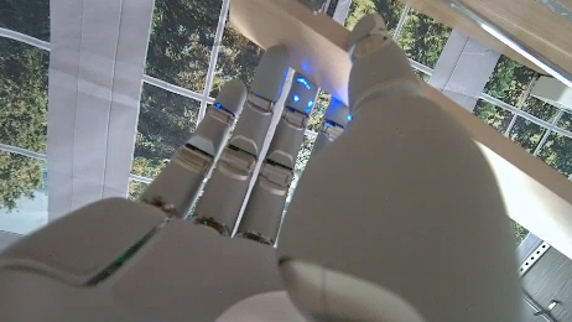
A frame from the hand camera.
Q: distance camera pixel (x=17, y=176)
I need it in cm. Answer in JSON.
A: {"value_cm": 55.2}
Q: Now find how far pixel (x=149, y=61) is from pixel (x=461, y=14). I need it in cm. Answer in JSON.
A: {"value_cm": 54.2}
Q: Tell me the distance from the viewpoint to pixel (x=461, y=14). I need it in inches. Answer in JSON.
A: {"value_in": 18.1}
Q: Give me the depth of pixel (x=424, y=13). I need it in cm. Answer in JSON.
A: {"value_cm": 54.3}
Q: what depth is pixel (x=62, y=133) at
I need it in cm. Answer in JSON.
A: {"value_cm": 53.4}
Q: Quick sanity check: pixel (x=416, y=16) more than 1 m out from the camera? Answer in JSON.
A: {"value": false}
